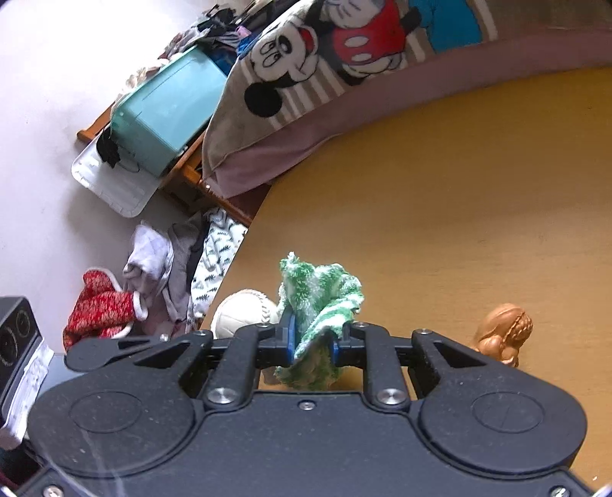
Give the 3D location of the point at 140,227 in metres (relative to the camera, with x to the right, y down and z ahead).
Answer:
(-0.626, -0.068, 0.915)

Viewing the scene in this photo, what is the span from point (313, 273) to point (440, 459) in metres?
0.096

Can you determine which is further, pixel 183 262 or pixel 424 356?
pixel 183 262

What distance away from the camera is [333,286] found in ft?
0.411

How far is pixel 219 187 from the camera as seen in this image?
48.4 cm

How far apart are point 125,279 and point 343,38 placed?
3.188 ft

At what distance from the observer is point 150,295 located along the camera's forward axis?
0.853 meters

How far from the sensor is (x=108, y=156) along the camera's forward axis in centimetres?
86.3

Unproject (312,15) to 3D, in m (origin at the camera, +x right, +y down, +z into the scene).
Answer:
(0.003, -0.277, 0.257)

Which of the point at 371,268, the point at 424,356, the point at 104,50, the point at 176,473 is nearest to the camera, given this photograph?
the point at 176,473

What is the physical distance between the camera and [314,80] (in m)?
0.324

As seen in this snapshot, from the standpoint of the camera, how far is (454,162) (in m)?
0.228

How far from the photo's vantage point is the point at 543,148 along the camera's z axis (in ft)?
0.539

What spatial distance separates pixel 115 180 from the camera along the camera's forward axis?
3.077 ft

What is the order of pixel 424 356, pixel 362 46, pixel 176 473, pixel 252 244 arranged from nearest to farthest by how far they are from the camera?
pixel 176 473
pixel 424 356
pixel 362 46
pixel 252 244

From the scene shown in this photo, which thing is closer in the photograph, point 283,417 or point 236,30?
point 283,417

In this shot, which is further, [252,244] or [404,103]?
[252,244]

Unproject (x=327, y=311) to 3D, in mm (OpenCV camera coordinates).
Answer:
(7, 27, 114)

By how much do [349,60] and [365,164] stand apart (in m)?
0.133

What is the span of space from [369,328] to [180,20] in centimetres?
199.9

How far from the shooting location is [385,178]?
0.279 m

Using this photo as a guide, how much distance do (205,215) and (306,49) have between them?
0.956m

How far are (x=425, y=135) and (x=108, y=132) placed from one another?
108.4 centimetres
